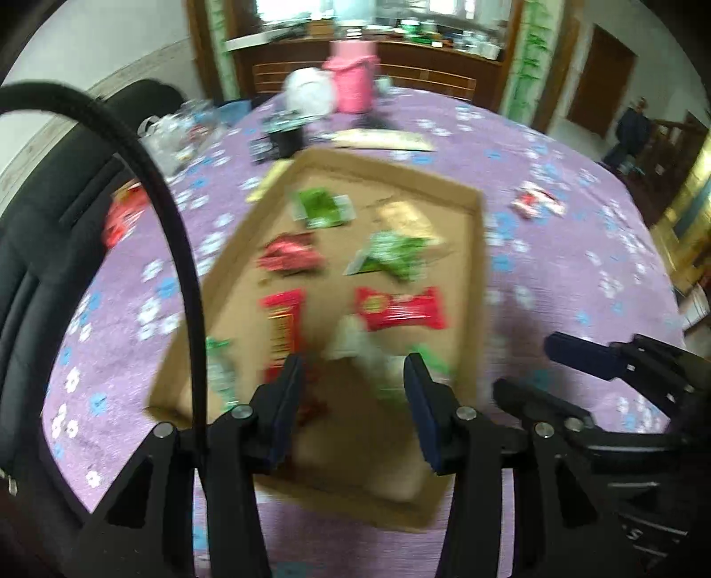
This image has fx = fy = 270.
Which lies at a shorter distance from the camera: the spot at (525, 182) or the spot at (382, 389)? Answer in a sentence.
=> Checking the spot at (525, 182) against the spot at (382, 389), the one with less depth is the spot at (382, 389).
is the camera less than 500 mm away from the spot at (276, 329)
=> Yes
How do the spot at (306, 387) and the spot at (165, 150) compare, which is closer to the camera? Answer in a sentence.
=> The nearer to the camera, of the spot at (306, 387) and the spot at (165, 150), is the spot at (306, 387).
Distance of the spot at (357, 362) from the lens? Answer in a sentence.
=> The spot at (357, 362) appears at a camera distance of 192 mm.
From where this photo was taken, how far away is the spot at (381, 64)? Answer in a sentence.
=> Seen from the camera, the spot at (381, 64) lies at a depth of 786 mm.
